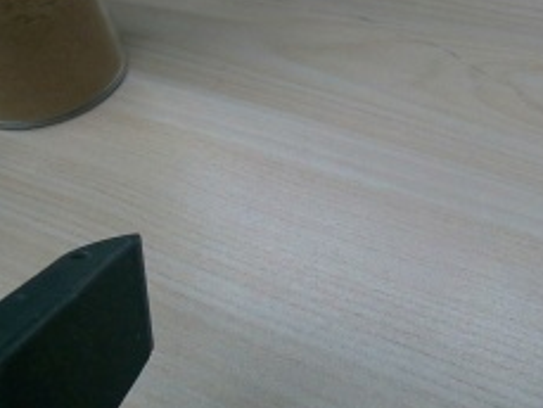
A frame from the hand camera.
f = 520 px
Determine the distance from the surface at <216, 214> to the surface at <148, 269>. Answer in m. It's about 0.025 metres.
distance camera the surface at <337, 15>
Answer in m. Roughly 0.224 metres.
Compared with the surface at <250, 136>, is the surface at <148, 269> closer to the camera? yep
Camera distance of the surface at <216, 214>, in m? It's roughly 0.159 metres from the lens.
